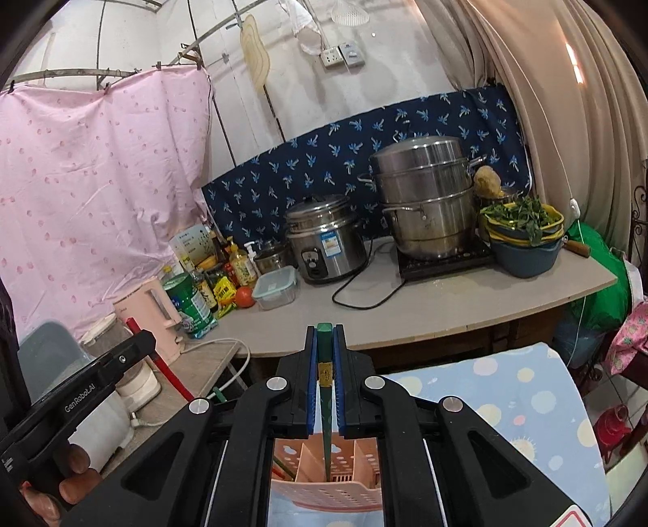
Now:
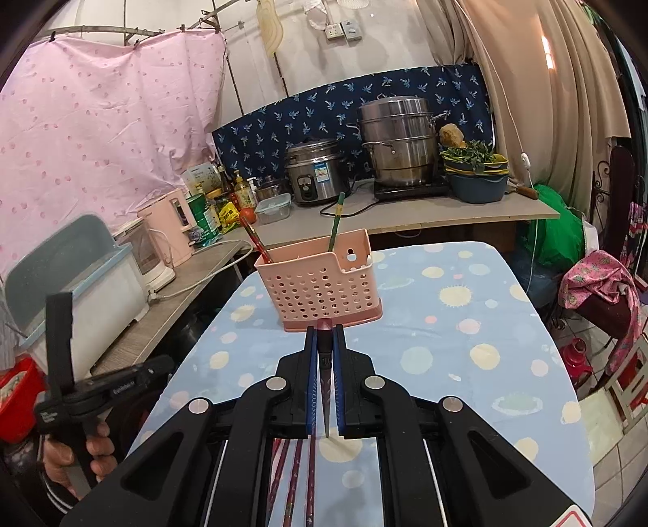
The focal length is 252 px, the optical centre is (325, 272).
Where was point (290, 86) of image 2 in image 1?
[286, 127]
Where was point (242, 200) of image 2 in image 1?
[239, 273]
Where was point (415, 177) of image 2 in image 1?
[450, 247]
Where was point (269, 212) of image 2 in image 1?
[269, 298]
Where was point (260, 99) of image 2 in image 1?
[253, 145]
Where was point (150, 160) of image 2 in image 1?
[127, 231]
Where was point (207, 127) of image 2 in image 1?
[194, 182]
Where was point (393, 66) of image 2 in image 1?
[404, 94]
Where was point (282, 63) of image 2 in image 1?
[275, 100]
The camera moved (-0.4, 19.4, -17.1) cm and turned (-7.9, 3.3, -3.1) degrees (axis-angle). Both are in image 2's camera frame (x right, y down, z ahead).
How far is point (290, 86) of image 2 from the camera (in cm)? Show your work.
In image 1: (286, 127)
Lens distortion: too large to triangulate
Estimated depth ≈ 105.1 cm
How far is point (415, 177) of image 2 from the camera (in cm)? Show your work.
In image 1: (450, 247)
Lens distortion: too large to triangulate
Estimated depth ≈ 78.8 cm
